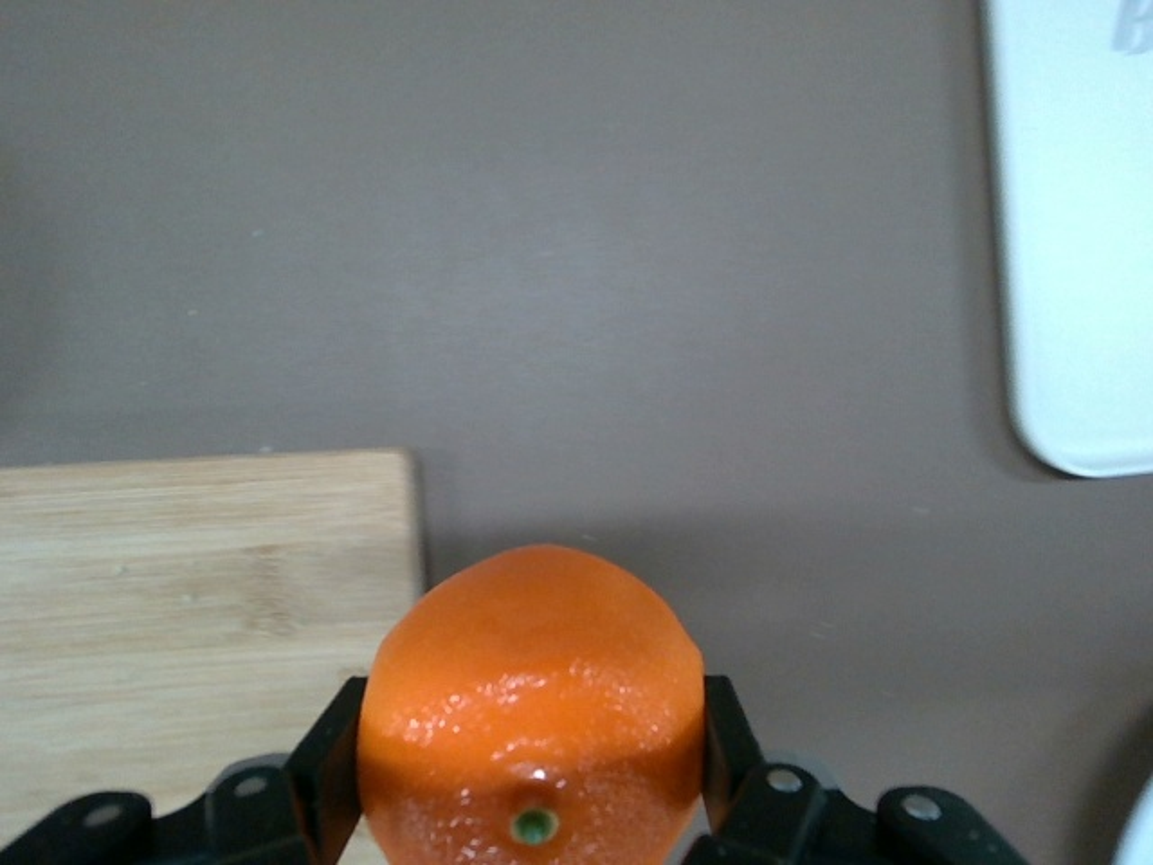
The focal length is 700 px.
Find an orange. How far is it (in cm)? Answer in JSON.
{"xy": [534, 710], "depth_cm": 12.1}
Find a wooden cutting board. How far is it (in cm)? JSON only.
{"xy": [193, 602], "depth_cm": 26.4}
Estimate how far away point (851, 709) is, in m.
0.300
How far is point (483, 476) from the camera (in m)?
0.287
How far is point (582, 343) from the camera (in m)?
0.289
